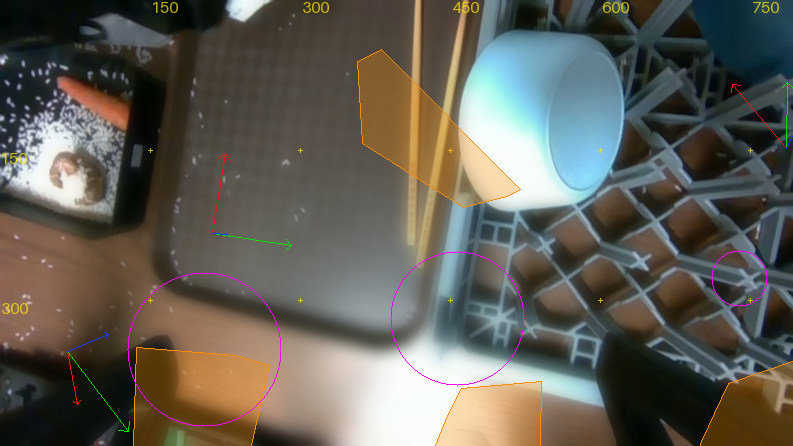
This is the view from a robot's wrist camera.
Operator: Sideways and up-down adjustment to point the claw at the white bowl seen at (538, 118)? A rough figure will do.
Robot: Right: 77 mm / up: 32 mm
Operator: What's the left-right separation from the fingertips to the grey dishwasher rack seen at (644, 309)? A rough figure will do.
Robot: Right: 191 mm
